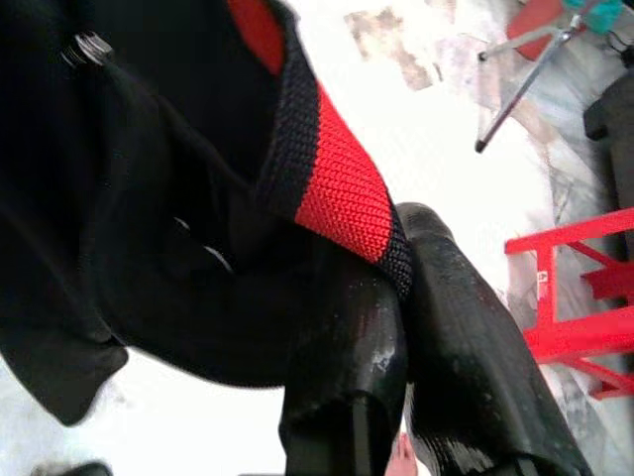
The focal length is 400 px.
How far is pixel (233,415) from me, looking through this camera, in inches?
around 25.7 inches
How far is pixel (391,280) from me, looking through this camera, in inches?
around 2.4 inches
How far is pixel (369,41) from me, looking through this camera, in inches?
around 43.5 inches
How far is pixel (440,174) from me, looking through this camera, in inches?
around 40.1 inches
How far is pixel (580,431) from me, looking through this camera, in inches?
around 36.3 inches
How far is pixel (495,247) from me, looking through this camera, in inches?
around 39.4 inches
